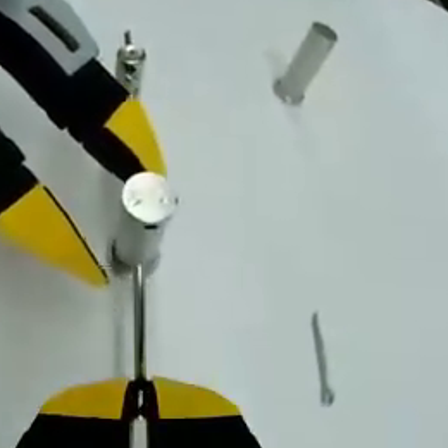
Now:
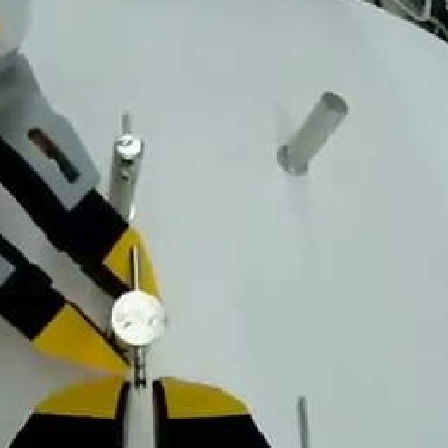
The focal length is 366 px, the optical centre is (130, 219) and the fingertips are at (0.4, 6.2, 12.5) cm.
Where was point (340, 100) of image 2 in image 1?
[329, 30]
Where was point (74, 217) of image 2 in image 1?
[75, 83]
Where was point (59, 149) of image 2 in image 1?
[60, 24]
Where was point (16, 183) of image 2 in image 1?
[14, 54]
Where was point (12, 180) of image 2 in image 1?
[11, 52]
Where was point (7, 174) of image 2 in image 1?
[6, 48]
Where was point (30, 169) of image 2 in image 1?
[29, 37]
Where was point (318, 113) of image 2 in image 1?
[310, 41]
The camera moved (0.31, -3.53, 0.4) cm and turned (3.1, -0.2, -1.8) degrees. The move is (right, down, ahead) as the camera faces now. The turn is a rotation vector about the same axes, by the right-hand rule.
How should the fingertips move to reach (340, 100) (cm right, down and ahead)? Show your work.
Same point in image 1: (329, 30)
Lens distortion: too large to triangulate
Depth ≈ 19.0 cm
Right of the camera ≈ 12.9 cm
Down from the camera ≈ -7.3 cm
Offset = (right, down, depth) − fingertips = (12.9, -7.3, 19.0) − (0.4, 6.2, 12.5) = (12.5, -13.5, 6.5) cm
Between the fingers? no
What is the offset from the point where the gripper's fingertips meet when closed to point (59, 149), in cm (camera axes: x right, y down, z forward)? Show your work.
Same point in image 1: (60, 24)
Lens distortion: too large to triangulate
Depth ≈ 13.7 cm
Right of the camera = (x − centre x) × depth / focal length = (59 − 130) × 13.7 / 366 = -2.7 cm
Down from the camera = (y − centre y) × depth / focal length = (149 − 219) × 13.7 / 366 = -2.6 cm
Offset = (right, down, depth) − fingertips = (-2.7, -2.6, 13.7) − (0.4, 6.2, 12.5) = (-3.1, -8.8, 1.2) cm
Between the fingers? no
